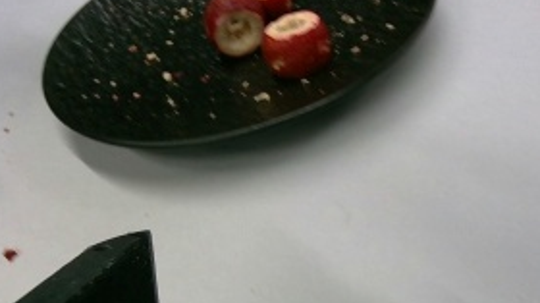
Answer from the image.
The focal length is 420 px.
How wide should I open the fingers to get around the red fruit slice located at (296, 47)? 2.8 cm.
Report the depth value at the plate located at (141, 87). 20.8 cm.
